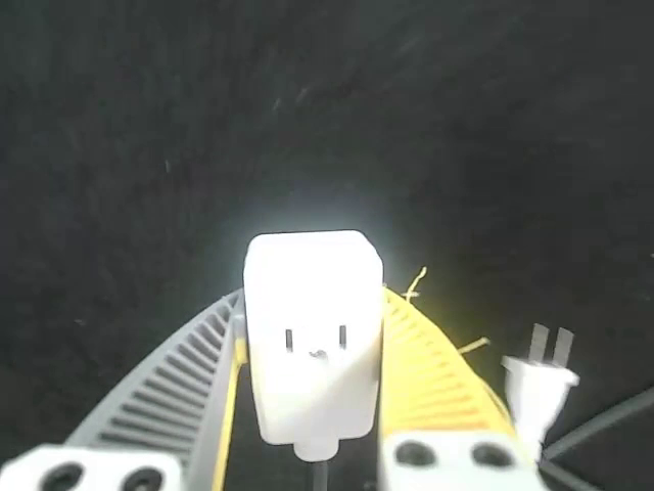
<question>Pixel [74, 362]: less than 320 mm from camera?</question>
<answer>Yes.</answer>
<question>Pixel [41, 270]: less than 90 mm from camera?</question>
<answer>No.</answer>
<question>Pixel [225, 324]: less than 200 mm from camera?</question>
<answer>Yes.</answer>
